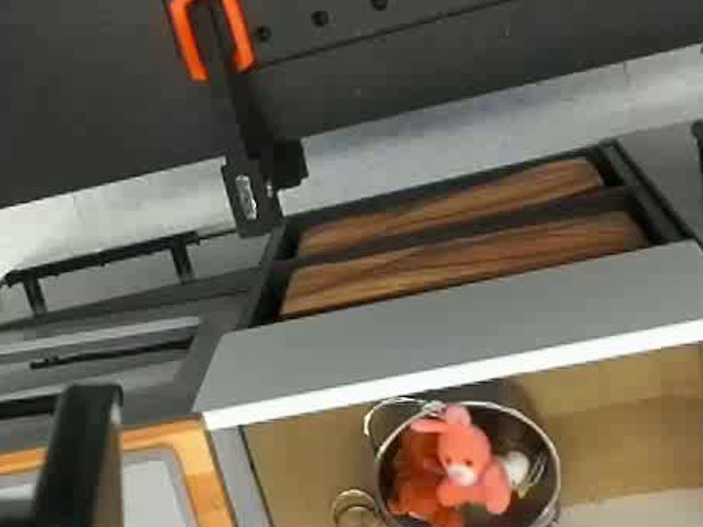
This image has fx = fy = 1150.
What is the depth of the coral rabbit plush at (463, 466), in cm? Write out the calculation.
Physical size ≈ 6.6 cm
Edge pixels: (443, 411), (477, 502)
Size in pixels = sqrt((477 - 443)^2 + (502 - 411)^2) = 97 px
Depth = focal length * physical size / size in pixels = 1150 * 6.6 / 97 = 78.2 cm
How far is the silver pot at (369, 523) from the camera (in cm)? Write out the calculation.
Physical size ≈ 12.5 cm
Edge pixels: (375, 473), (559, 477)
Size in pixels = sqrt((559 - 375)^2 + (477 - 473)^2) = 184 px
Depth = focal length * physical size / size in pixels = 1150 * 12.5 / 184 = 78.1 cm
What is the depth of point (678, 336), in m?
0.69
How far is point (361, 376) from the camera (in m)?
0.75
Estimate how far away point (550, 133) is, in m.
1.22
